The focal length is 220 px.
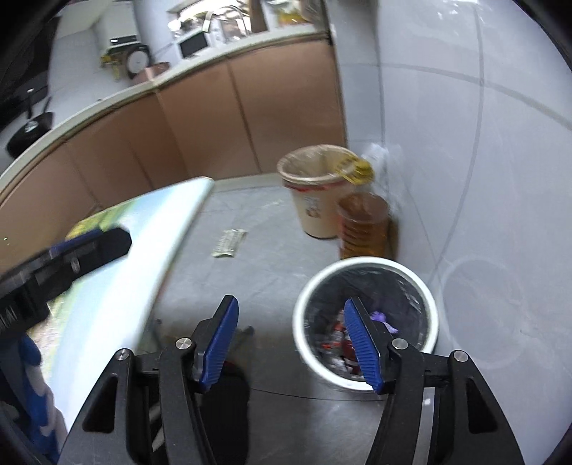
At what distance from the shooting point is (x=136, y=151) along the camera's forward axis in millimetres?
771

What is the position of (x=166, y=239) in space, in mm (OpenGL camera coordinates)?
(-156, 6, -246)

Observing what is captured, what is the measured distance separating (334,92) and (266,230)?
668 millimetres

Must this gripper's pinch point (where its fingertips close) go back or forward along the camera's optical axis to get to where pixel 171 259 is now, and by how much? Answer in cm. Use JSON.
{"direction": "forward", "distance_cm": 9.2}

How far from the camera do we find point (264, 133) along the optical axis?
3.104 feet

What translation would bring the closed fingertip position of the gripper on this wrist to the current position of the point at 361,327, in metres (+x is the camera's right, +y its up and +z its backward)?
(0.030, -0.001, 0.038)

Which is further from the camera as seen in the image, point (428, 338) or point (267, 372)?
point (267, 372)

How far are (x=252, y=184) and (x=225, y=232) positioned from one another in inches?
13.81

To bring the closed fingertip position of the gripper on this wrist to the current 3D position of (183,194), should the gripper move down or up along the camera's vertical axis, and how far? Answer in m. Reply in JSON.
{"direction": "up", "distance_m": 0.116}

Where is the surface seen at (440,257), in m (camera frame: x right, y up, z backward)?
(0.245, -0.022, -0.303)

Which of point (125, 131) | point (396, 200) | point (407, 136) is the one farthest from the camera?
point (125, 131)

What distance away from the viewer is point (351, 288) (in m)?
0.439

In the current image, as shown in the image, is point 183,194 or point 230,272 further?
point 230,272

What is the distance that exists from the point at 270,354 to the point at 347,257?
372 millimetres

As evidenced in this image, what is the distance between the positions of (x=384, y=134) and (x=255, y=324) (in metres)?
0.780

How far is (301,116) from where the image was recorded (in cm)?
85.8

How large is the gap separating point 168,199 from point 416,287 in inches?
17.97

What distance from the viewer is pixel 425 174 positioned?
1.143 feet

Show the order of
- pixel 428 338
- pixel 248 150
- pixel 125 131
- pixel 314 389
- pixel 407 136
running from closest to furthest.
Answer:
pixel 428 338 < pixel 407 136 < pixel 314 389 < pixel 125 131 < pixel 248 150

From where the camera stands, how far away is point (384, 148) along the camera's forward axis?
69.1cm

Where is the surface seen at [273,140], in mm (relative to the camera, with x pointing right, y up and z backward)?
(-84, 493, -965)

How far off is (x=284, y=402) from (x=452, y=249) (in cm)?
50.9

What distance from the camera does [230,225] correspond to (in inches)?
39.61

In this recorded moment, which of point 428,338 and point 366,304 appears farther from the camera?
point 366,304

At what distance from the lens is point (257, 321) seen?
64.5 cm

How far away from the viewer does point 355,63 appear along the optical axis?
52.2cm

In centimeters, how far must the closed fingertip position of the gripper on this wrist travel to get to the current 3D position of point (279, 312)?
55.2
